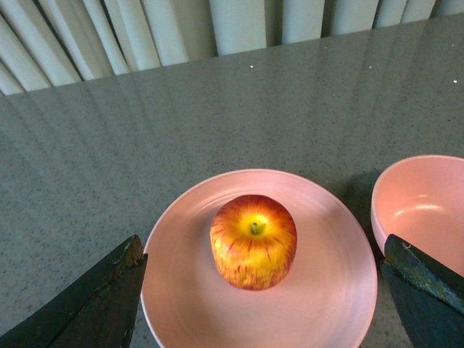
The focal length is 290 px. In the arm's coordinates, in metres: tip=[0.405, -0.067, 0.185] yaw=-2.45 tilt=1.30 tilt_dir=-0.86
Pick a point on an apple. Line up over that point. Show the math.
Apple: pixel (254, 240)
Spot straight below the gripper: below the picture
Gap right in the picture ≈ 0.001 m
Gap up in the picture ≈ 0.056 m
Picture right, in the arm's axes = (cos(yaw), sin(yaw)) = (cos(-2.45), sin(-2.45)) = (-0.770, -0.638)
Picture up, in the arm's axes = (-sin(yaw), cos(yaw)) = (0.638, -0.770)
Move = gap right * picture right + gap up * picture up = 0.001 * (-0.770, -0.638) + 0.056 * (0.638, -0.770) = (0.035, -0.044) m
Goal = tip + move = (0.405, -0.067) + (0.035, -0.044) = (0.440, -0.111) m
Length of the move = sqrt(0.035^2 + (-0.044)^2) = 0.056 m
Lined up before the move (within 0.02 m)? 0.056 >= 0.02, so no
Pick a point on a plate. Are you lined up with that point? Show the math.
Plate: pixel (320, 304)
Spot straight below the gripper: below the picture
Gap right in the picture ≈ 0.052 m
Gap up in the picture ≈ 0.033 m
Picture right, in the arm's axes = (cos(yaw), sin(yaw)) = (cos(-2.45), sin(-2.45)) = (-0.770, -0.638)
Picture up, in the arm's axes = (-sin(yaw), cos(yaw)) = (0.638, -0.770)
Move = gap right * picture right + gap up * picture up = 0.052 * (-0.770, -0.638) + 0.033 * (0.638, -0.770) = (-0.019, -0.059) m
Goal = tip + move = (0.405, -0.067) + (-0.019, -0.059) = (0.386, -0.126) m
Length of the move = sqrt((-0.019)^2 + (-0.059)^2) = 0.062 m
Lined up (within 0.02 m)? 0.062 >= 0.02, so no
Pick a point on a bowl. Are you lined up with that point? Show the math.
Bowl: pixel (425, 211)
Spot straight below the gripper: below the picture
Gap right in the picture ≈ 0.169 m
Gap up in the picture ≈ 0.117 m
Picture right, in the arm's axes = (cos(yaw), sin(yaw)) = (cos(-2.45), sin(-2.45)) = (-0.770, -0.638)
Picture up, in the arm's axes = (-sin(yaw), cos(yaw)) = (0.638, -0.770)
Move = gap right * picture right + gap up * picture up = 0.169 * (-0.770, -0.638) + 0.117 * (0.638, -0.770) = (-0.055, -0.198) m
Goal = tip + move = (0.405, -0.067) + (-0.055, -0.198) = (0.350, -0.265) m
Length of the move = sqrt((-0.055)^2 + (-0.198)^2) = 0.205 m
Lined up (within 0.02 m)? 0.205 >= 0.02, so no
